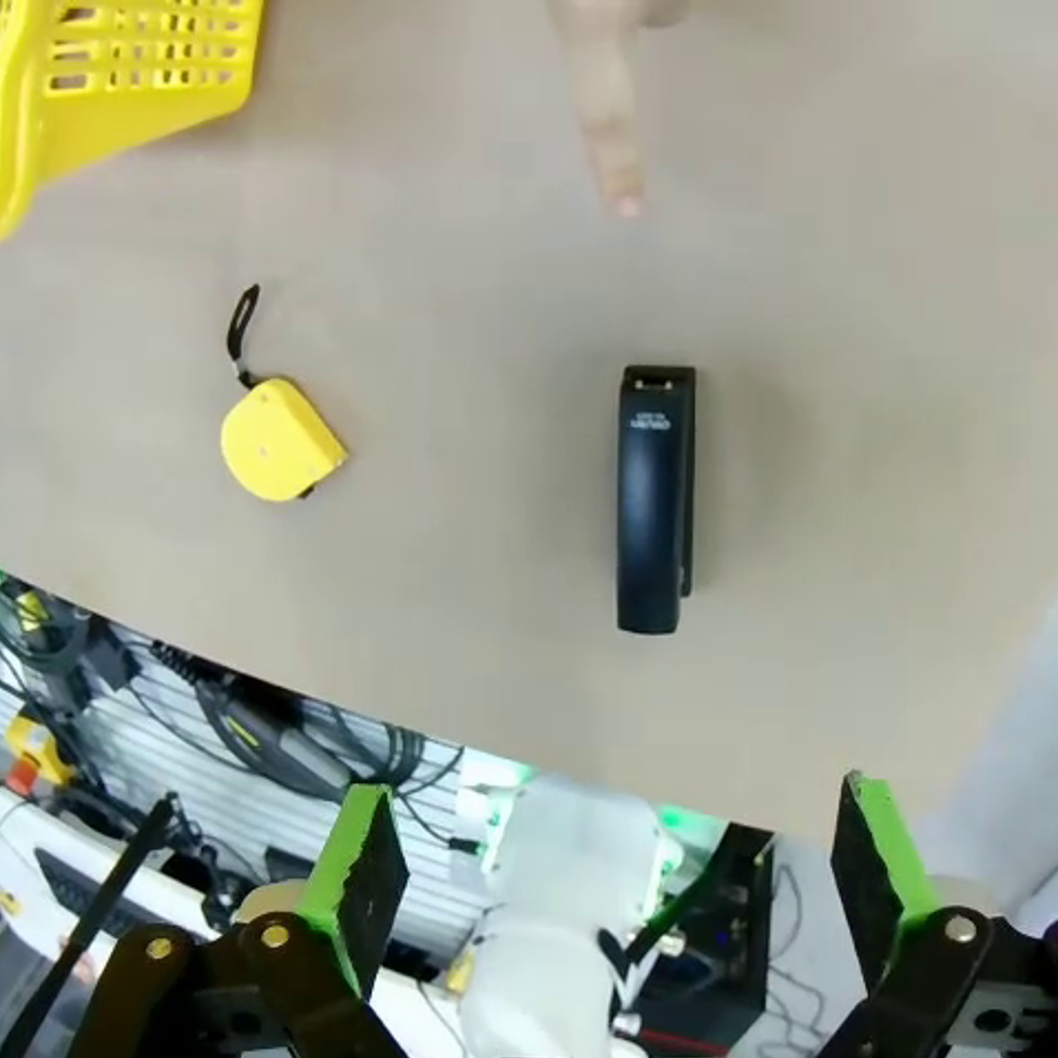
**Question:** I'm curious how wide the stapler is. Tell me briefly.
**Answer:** Approximately 33 millimeters.

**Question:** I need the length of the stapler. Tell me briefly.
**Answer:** Looks like 119 millimeters.

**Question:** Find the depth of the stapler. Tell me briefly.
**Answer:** Estimated at 342 millimeters.

